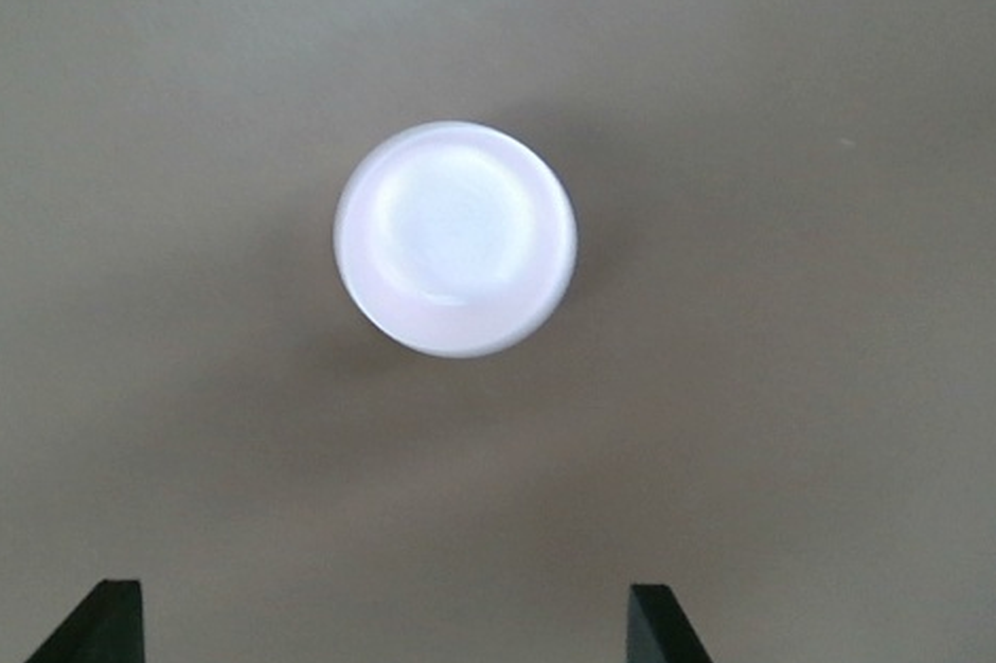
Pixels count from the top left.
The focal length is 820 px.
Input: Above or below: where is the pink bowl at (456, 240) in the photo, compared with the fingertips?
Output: In the photo, the pink bowl at (456, 240) is above the fingertips.
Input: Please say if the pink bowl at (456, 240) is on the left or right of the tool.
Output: Right, as far as I can tell.
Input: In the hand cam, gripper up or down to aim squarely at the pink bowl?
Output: Up, as the camera sees it.
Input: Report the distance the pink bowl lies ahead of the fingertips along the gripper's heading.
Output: Close to 11.9 in.
